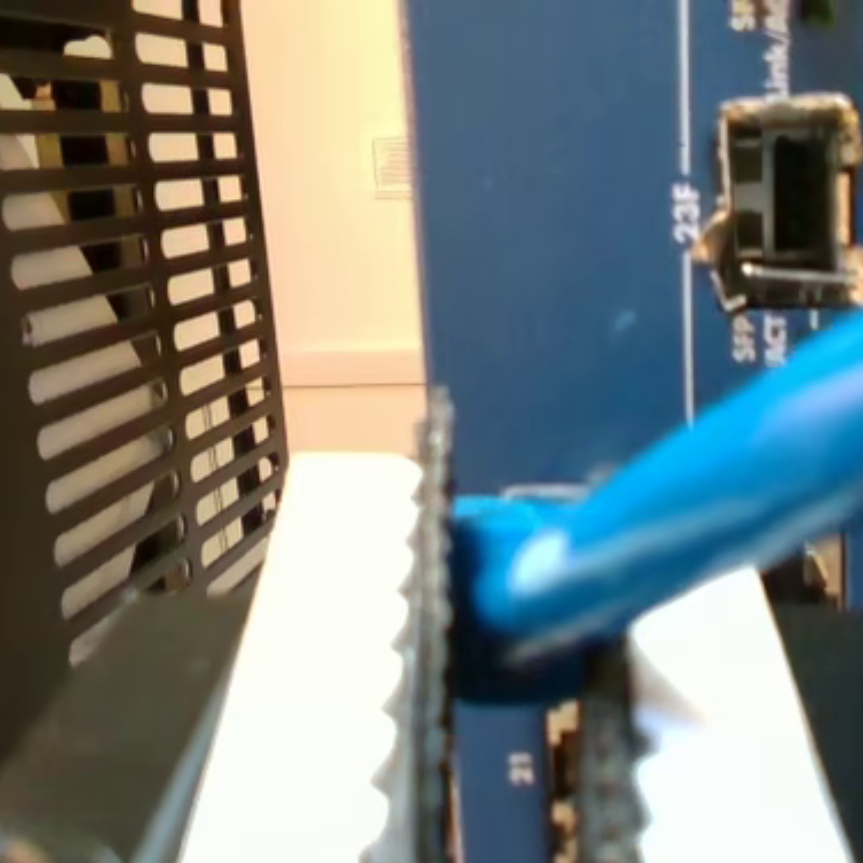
**How wide must the gripper open to fit around the small open port? No need to be exact.**
1 cm

**how far between the small open port at column 790, row 193 and the blue switch panel at column 563, row 228
No need to be exact.**
2 cm

**How far into the scene is the blue switch panel, counting from the camera? No need to be exact.**
11 cm

